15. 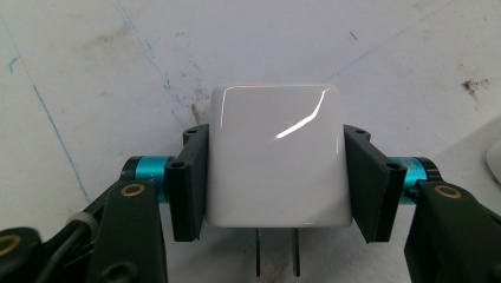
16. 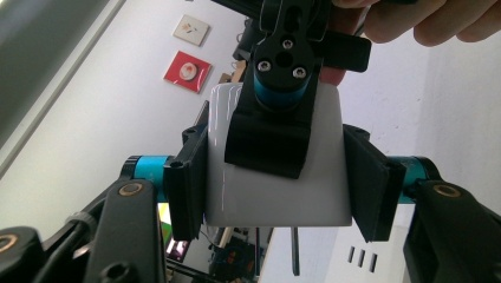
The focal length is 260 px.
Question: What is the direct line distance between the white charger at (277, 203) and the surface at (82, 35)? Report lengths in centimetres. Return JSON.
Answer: {"answer_cm": 391.9}

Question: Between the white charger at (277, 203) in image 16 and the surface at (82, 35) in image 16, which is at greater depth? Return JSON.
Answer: {"answer": "surface at (82, 35) in image 16"}

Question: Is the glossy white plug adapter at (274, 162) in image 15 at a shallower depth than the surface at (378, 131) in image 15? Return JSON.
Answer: {"answer": true}

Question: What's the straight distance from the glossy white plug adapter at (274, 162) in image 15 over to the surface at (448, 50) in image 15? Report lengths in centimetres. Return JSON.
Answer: {"answer_cm": 11.4}

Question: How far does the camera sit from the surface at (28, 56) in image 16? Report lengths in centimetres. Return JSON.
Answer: {"answer_cm": 298.0}

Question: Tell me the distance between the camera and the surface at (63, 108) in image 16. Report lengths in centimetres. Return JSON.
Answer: {"answer_cm": 296.8}

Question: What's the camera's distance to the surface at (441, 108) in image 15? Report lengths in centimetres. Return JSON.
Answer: {"answer_cm": 11.6}

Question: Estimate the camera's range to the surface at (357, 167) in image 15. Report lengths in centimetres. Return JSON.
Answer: {"answer_cm": 7.4}

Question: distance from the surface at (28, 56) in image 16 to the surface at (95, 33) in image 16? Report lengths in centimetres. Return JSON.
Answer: {"answer_cm": 78.1}

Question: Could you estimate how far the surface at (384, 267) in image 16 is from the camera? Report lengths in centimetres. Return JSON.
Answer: {"answer_cm": 17.1}

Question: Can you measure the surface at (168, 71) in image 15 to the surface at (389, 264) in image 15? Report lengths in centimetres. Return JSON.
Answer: {"answer_cm": 12.7}

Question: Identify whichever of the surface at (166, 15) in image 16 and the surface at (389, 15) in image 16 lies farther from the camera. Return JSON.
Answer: {"answer": "surface at (166, 15) in image 16"}

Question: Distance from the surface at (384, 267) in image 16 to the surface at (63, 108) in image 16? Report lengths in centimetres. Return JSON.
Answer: {"answer_cm": 363.7}

